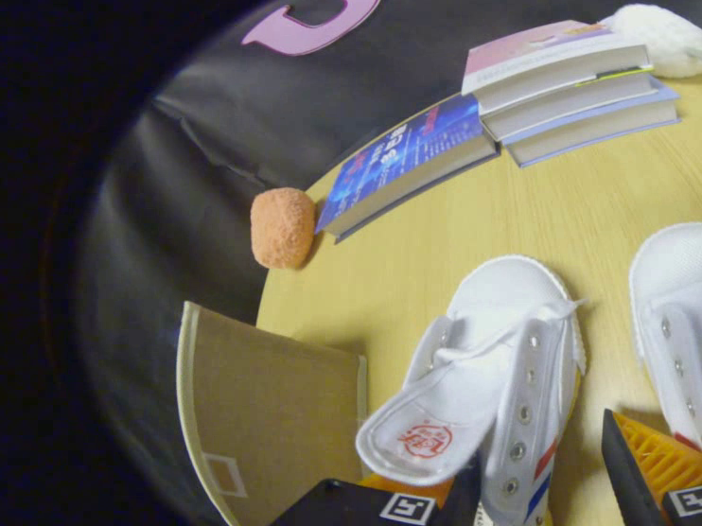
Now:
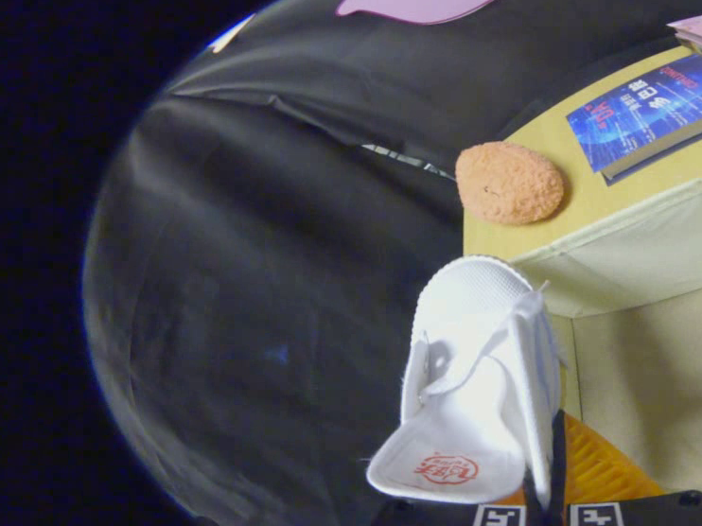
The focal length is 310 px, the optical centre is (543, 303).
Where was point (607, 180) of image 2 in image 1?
[336, 238]
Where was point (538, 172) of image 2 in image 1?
[284, 228]
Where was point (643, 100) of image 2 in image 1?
[383, 152]
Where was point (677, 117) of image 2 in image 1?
[383, 177]
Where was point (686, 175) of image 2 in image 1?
[372, 240]
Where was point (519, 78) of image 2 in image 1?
[351, 112]
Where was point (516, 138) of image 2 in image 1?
[325, 176]
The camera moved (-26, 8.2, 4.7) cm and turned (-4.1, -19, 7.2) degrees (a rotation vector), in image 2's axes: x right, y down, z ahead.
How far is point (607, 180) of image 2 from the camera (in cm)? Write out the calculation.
Match in image 1: (336, 238)
Lens distortion: too large to triangulate
Depth by eye ~ 37.5 cm
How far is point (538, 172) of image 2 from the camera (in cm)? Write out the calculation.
Match in image 1: (284, 228)
Lens distortion: too large to triangulate
Depth by eye ~ 36.9 cm
